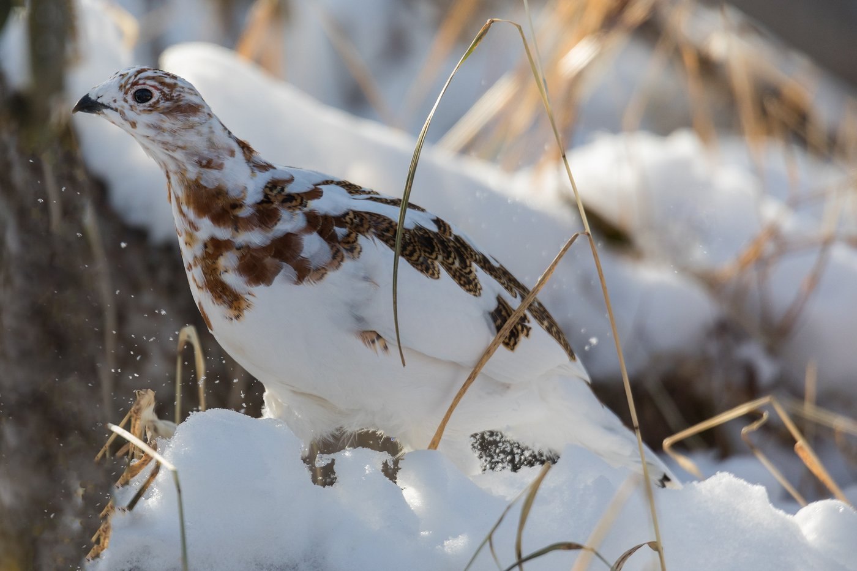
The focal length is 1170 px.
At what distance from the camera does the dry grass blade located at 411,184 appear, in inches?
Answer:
roughly 22.5 in
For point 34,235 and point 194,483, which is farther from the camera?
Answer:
point 34,235
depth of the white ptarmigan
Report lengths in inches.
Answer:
roughly 23.0 in
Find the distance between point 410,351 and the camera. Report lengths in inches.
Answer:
roughly 23.9 in
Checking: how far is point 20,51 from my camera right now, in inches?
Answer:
roughly 33.6 in
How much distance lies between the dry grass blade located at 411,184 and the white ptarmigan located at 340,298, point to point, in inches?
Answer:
roughly 2.7 in
